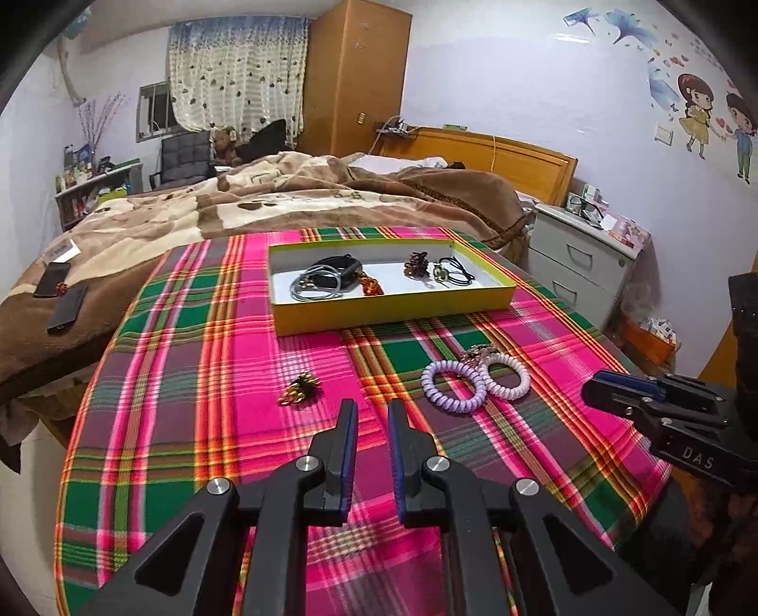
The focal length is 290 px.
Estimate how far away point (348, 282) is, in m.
0.333
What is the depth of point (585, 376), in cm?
25.3
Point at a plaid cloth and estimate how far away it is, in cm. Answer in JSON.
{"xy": [199, 379], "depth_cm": 19.9}
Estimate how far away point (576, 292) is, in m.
0.823
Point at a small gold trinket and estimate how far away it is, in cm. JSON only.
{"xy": [300, 387], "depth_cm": 20.0}
